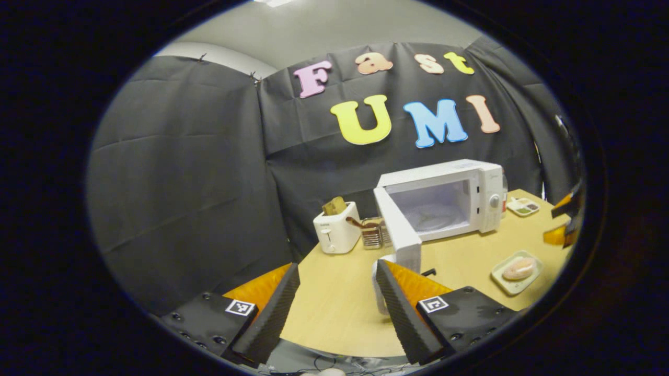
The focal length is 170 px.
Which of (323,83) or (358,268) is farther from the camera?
(323,83)

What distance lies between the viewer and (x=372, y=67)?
850mm

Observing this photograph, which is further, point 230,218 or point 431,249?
point 230,218

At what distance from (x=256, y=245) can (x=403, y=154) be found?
1.033 meters

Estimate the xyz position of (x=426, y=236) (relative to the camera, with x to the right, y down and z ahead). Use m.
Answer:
(0.336, 0.190, 0.516)

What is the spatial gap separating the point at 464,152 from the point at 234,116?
1472 mm

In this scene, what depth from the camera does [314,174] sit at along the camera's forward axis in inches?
39.33

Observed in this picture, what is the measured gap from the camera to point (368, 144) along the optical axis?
0.935m

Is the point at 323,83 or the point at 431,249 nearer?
the point at 431,249

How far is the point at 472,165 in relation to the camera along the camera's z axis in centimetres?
45.2

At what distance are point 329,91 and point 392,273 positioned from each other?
1183mm

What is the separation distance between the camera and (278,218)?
99.3 cm

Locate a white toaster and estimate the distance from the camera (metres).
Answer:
(337,230), 0.606 metres

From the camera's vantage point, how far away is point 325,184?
99.9 cm

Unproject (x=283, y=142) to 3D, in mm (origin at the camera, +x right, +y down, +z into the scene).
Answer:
(-328, -350, 1006)

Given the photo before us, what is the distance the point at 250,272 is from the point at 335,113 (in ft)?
3.855

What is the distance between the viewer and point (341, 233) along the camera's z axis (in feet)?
2.005

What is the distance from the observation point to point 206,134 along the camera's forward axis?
2.129 feet
